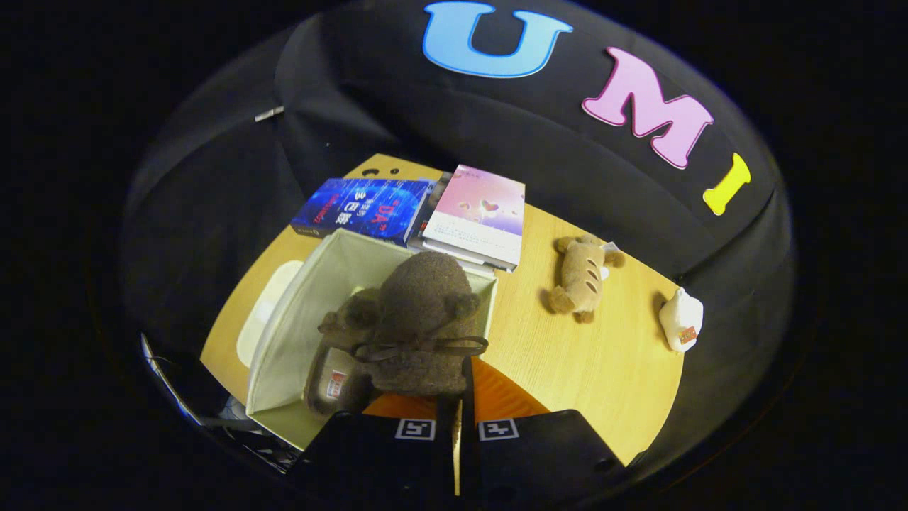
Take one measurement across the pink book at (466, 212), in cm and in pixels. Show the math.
True span ~ 15.7 cm
Edges: (436, 204), (522, 228)
Span in pixels = sqrt((522 - 436)**2 + (228 - 204)**2) = 89 px
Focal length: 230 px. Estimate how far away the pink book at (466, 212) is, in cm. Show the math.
Distance from the camera = focal length * true span / span in pixels = 230 * 15.7 / 89 = 40.6 cm
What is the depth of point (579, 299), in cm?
38.3
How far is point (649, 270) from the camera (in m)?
0.538
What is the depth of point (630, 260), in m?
0.541
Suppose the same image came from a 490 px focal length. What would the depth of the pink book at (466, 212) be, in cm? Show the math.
Distance from the camera = focal length * true span / span in pixels = 490 * 15.7 / 89 = 86.4 cm
